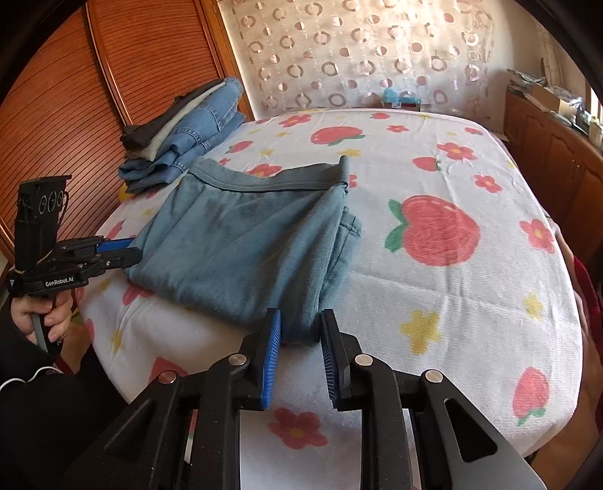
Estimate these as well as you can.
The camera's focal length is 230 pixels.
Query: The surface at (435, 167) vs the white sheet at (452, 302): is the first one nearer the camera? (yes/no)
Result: No.
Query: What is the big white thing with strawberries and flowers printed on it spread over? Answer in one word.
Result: Bed
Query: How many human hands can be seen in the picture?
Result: Just one
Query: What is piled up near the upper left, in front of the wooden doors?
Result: A stack of folded clothes
